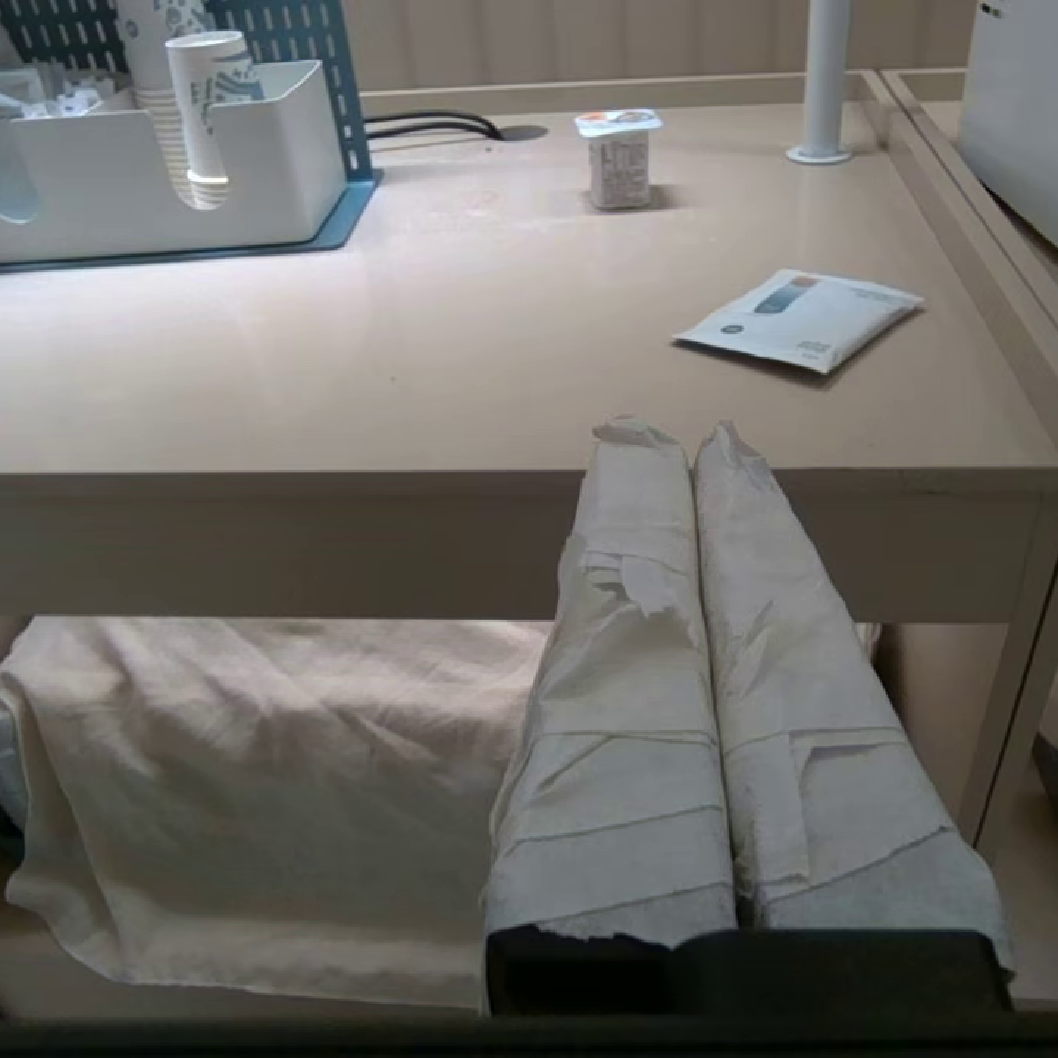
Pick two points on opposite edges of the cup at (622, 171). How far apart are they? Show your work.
True size: about 7.1 cm
Endpoints: (617, 111), (626, 209)
Apparent size = sqrt((626 - 617)^2 + (209 - 111)^2) = 98 px
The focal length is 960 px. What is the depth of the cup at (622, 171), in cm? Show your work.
Distance = focal length * true size / apparent size = 960 * 7.1 / 98 = 69.6 cm
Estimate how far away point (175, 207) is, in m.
0.685
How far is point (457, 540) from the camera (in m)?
0.477
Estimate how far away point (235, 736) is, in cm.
78.1
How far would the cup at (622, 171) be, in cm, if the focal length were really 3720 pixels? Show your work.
Distance = focal length * true size / apparent size = 3720 * 7.1 / 98 = 269.5 cm
